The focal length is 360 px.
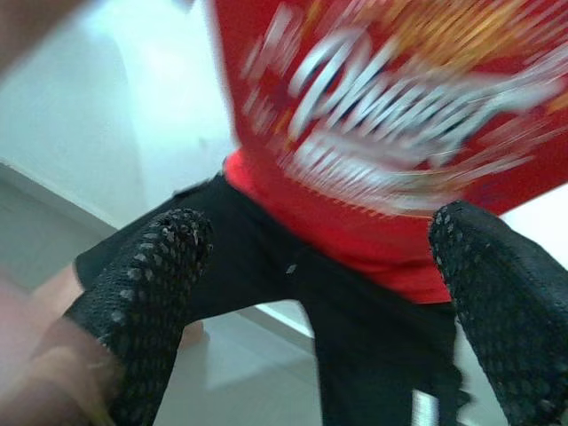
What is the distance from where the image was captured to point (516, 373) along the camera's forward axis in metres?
0.069

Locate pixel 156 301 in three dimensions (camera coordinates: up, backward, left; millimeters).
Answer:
(-18, -71, 25)

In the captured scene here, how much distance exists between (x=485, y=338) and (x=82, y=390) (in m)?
0.080

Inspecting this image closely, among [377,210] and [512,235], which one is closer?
[512,235]

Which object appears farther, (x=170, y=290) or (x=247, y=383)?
(x=247, y=383)

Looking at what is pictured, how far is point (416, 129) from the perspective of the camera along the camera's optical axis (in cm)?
21.4

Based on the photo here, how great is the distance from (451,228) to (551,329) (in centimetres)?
3.2

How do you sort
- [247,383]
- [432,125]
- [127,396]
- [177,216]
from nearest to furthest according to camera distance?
[127,396], [177,216], [432,125], [247,383]

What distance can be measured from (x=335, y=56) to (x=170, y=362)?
0.564ft

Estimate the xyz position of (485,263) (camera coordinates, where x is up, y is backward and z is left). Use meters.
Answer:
(-0.012, -0.077, -0.043)

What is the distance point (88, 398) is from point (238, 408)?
2.940 feet

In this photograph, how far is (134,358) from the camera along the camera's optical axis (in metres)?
0.063

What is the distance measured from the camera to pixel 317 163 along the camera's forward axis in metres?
0.286

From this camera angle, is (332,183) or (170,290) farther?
(332,183)

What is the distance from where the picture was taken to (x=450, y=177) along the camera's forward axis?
0.236m

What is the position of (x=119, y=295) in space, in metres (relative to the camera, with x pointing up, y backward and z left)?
(-0.015, -0.064, 0.029)

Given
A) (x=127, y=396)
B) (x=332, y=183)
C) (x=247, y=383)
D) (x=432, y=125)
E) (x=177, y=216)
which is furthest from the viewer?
(x=247, y=383)

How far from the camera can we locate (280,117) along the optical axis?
258 mm

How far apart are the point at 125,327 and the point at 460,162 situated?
0.708 ft

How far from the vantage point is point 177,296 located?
80 millimetres

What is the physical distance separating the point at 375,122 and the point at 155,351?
192mm

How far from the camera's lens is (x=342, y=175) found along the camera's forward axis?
28.6cm

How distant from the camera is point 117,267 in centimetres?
7.0
